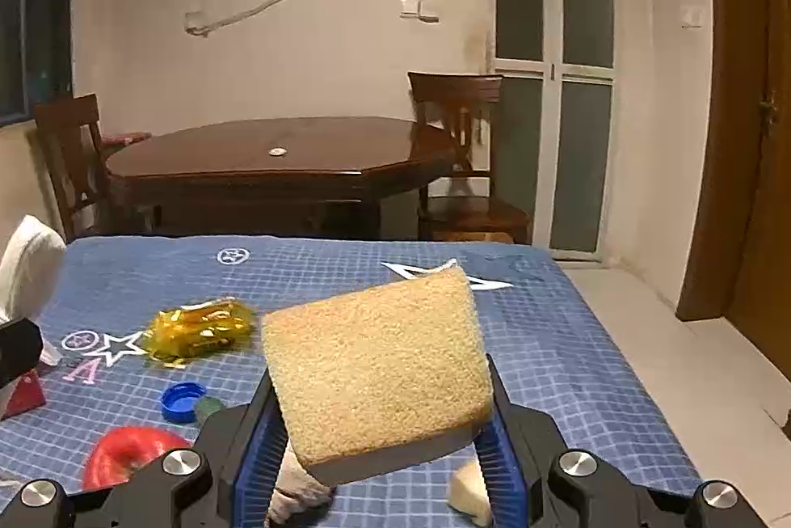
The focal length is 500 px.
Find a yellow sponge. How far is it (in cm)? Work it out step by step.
Pixel: (379, 377)
Edges: (281, 405), (484, 352)
Span in the image = √((484 − 281)² + (405 − 352)²) = 210 px
Physical span ≈ 4.2 cm
Distance = focal length × physical span ÷ span in the image = 500 × 4.2 ÷ 210 = 10.0 cm
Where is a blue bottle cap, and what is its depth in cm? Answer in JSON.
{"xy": [177, 399], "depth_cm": 35.0}
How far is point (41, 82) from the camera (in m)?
1.694
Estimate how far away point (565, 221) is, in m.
2.378
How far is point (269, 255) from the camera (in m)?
0.632
